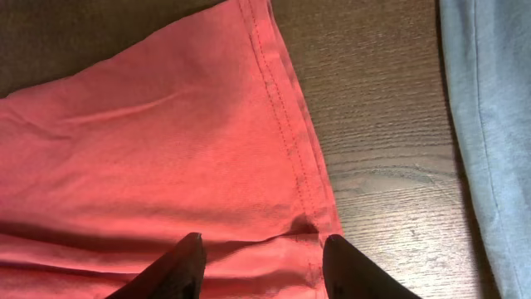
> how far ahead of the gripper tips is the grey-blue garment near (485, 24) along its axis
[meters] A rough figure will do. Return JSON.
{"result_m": 0.08}
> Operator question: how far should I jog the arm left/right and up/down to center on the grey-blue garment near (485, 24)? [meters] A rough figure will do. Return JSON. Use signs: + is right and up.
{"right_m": 0.12, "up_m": 0.07}
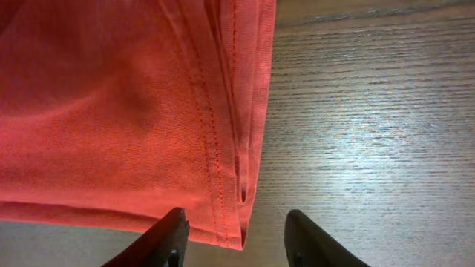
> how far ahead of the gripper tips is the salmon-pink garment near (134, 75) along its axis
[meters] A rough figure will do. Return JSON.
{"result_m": 0.03}
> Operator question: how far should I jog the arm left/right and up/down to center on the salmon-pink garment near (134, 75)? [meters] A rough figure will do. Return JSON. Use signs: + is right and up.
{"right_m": -0.04, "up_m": 0.05}
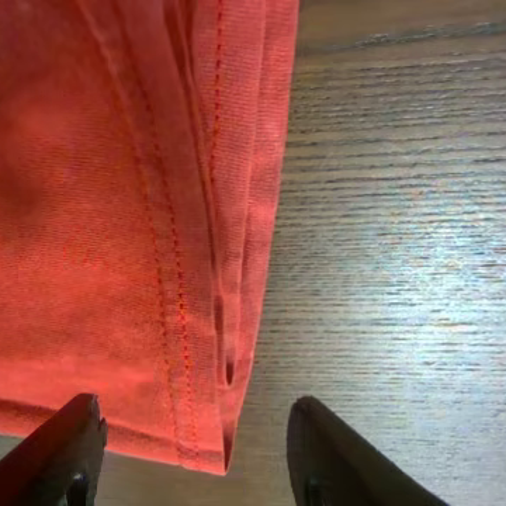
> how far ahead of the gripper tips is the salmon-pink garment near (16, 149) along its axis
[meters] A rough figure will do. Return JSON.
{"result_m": 0.03}
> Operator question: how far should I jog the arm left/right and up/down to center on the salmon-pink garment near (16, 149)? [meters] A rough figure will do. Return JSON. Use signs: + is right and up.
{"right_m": -0.04, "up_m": 0.05}
